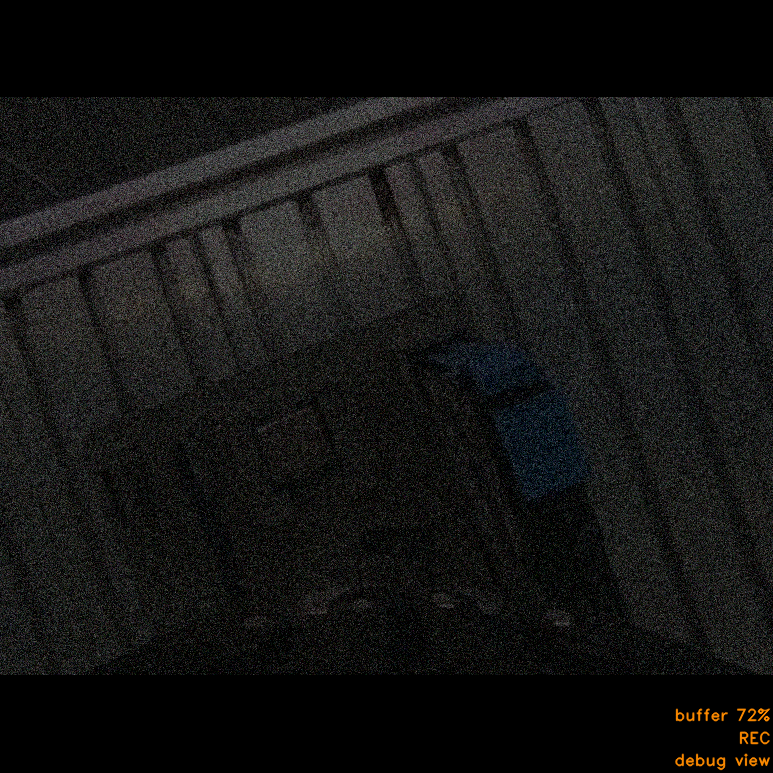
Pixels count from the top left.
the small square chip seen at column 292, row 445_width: 3.2 cm
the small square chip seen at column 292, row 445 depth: 31.7 cm
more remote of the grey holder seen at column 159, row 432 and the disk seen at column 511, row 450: The grey holder
